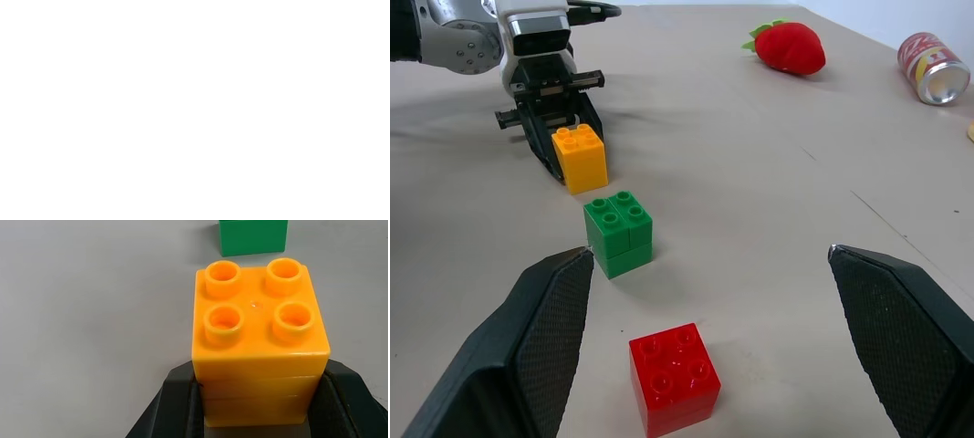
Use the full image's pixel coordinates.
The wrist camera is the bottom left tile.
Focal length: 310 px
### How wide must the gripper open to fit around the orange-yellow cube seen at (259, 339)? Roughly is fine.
~3 centimetres

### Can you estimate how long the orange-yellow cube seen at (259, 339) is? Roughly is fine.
~5 centimetres

